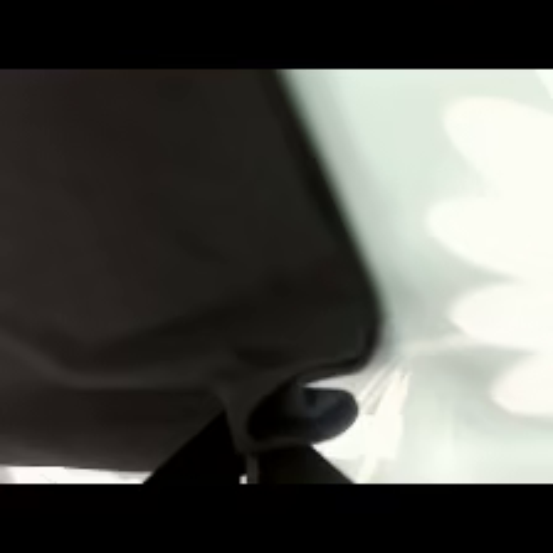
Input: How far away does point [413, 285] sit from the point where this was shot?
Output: around 6.1 in
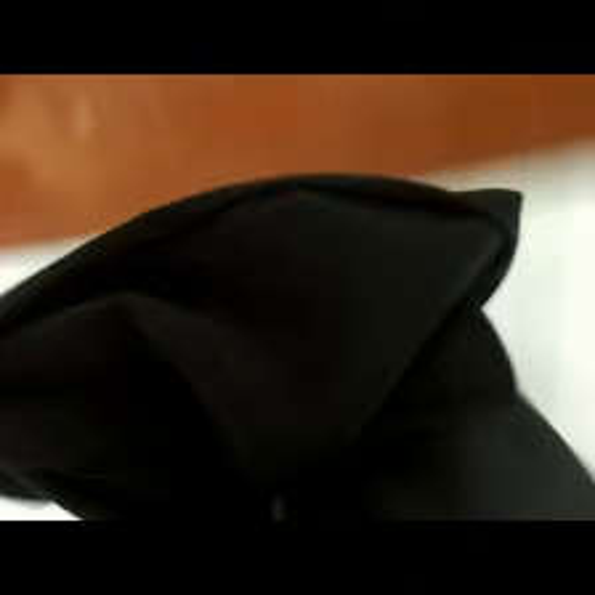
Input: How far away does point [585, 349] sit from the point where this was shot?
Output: around 18.0 in
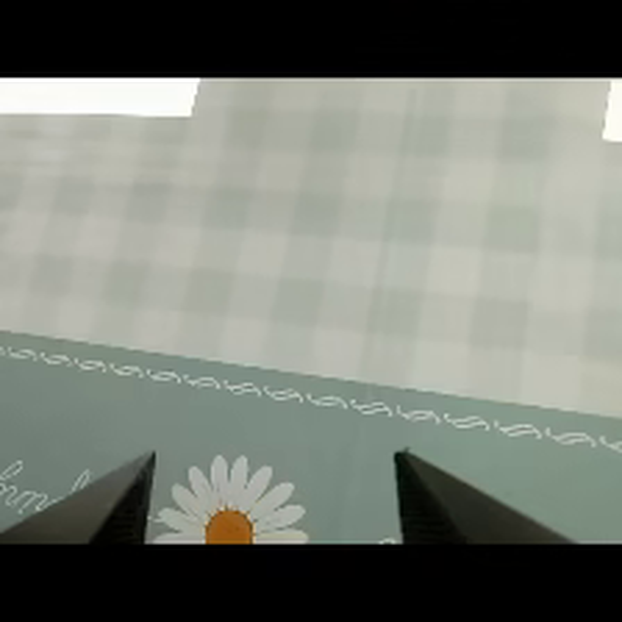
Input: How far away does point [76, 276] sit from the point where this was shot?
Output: around 22.8 in
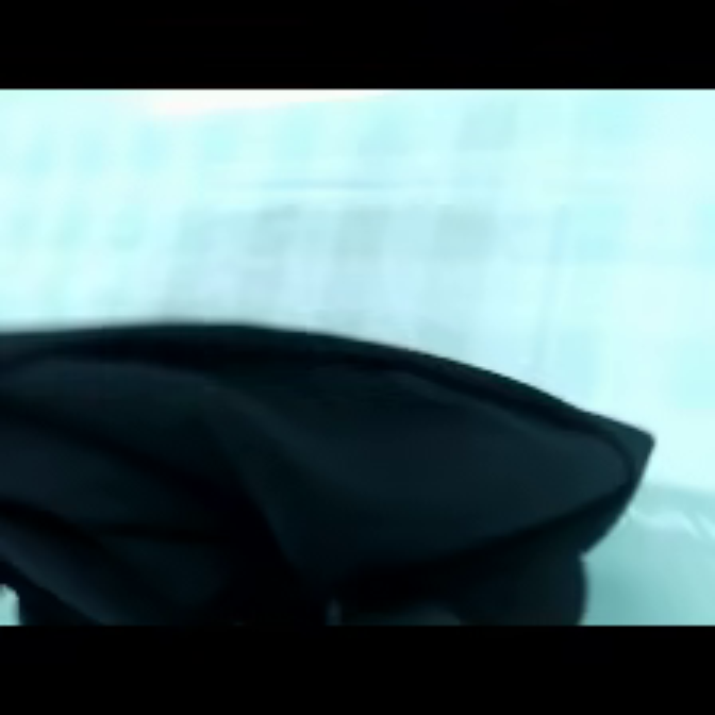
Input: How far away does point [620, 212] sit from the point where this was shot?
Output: around 16.1 in
